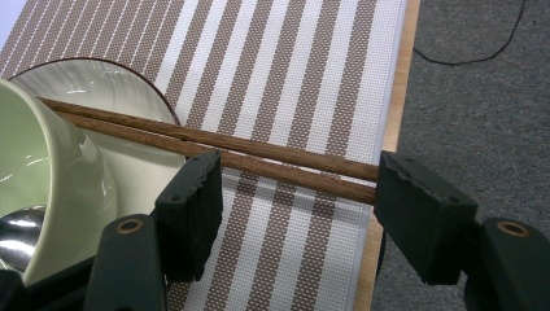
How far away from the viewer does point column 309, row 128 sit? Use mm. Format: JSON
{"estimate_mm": 167}
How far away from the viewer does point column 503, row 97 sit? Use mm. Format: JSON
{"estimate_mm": 770}
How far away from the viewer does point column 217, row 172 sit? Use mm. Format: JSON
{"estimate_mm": 87}
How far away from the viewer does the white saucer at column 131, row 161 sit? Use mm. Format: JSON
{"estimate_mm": 174}
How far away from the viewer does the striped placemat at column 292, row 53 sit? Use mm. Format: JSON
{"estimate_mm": 181}
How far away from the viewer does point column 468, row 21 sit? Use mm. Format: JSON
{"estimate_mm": 845}
